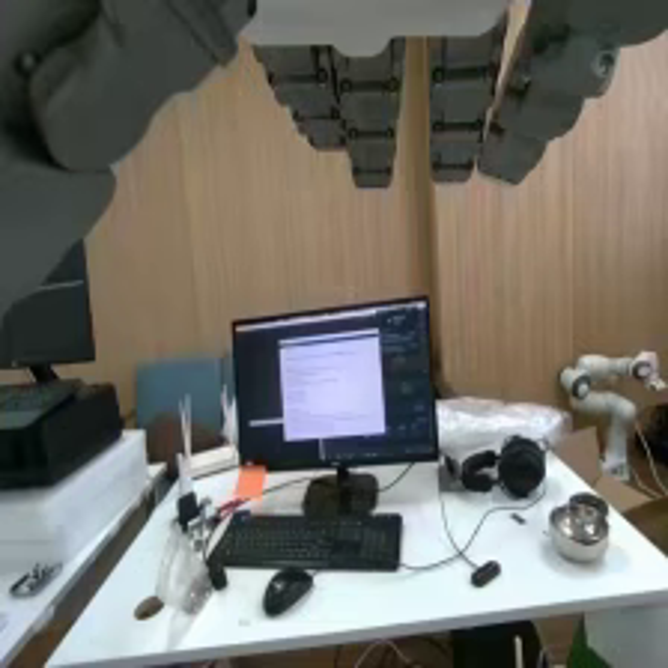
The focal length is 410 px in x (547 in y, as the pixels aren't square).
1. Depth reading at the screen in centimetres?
110.5 cm.
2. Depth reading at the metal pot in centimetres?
83.0 cm.
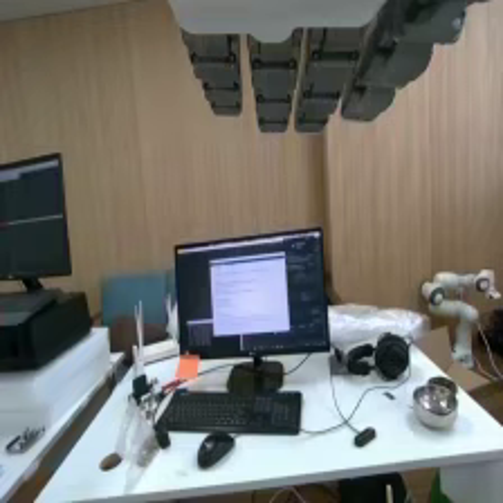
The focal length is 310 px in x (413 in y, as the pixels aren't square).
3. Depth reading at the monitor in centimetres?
110.6 cm.
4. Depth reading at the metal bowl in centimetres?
83.9 cm.
